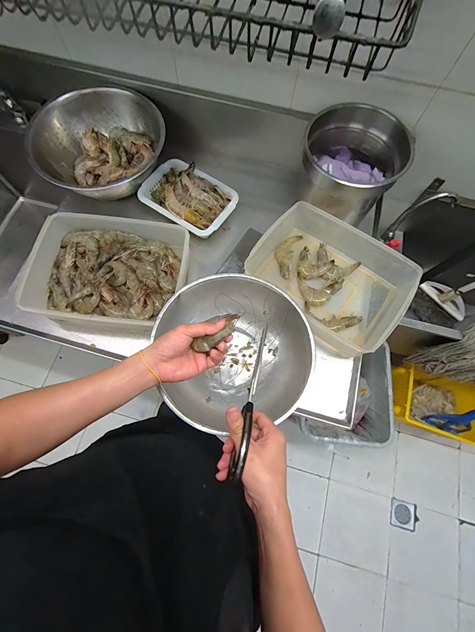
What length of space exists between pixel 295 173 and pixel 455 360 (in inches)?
30.86

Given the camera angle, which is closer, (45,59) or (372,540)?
(45,59)

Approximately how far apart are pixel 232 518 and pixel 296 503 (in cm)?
115.3

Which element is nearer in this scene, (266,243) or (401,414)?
(266,243)

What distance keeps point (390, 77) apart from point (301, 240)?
376 millimetres

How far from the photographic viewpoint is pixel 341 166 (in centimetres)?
69.6

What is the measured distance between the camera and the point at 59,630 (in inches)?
6.40

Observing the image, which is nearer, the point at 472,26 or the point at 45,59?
the point at 472,26

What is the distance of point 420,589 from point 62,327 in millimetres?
1724

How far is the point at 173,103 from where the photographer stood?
79.1 cm

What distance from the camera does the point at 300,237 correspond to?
0.749 m

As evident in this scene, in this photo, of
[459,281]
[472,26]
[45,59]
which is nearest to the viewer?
[472,26]

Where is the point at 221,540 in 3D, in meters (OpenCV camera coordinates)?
(-0.017, 0.240, 0.295)

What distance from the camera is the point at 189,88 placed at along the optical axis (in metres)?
0.730

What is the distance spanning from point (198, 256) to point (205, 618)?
2.195 ft

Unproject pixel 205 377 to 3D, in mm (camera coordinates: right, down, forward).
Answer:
(-72, 137, 620)

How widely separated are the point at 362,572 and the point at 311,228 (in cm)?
145.0

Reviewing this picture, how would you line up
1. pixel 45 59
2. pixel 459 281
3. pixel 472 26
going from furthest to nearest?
1. pixel 459 281
2. pixel 45 59
3. pixel 472 26

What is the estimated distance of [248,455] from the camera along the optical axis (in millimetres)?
365

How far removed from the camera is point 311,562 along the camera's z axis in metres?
1.204

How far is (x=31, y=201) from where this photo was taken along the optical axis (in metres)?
1.232

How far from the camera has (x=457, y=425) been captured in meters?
1.210

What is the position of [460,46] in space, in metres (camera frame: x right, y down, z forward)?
(0.423, -0.511, 0.524)
